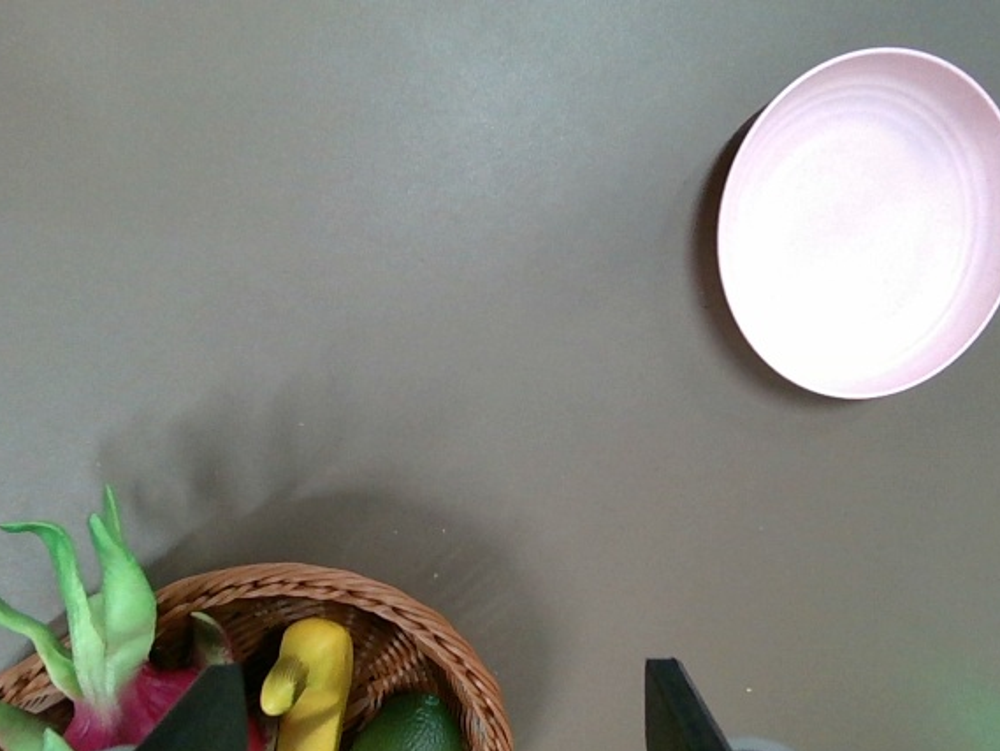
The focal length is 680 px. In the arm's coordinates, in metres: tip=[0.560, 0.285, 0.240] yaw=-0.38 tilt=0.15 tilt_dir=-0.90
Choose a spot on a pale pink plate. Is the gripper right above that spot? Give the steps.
Pale pink plate: at (870, 218)
Going straight down, the gripper lands at: (415, 451)
Error right in the image ≈ 0.280 m
Error up in the image ≈ 0.134 m
Image right, in the arm's axes = (cos(yaw), sin(yaw)) = (cos(-0.38), sin(-0.38)) = (0.929, -0.371)
Image up, in the arm's axes = (-sin(yaw), cos(yaw)) = (0.371, 0.929)
Move = error right · image right + error up · image up = 0.280 · (0.929, -0.371) + 0.134 · (0.371, 0.929) = (0.310, 0.021) m
Goal = tip + move = (0.560, 0.285) + (0.310, 0.021) = (0.870, 0.306) m
Distance to move = √(0.310² + 0.021²) = 0.311 m
Lined up (within 0.02 m)? 0.311 ≥ 0.02, so no
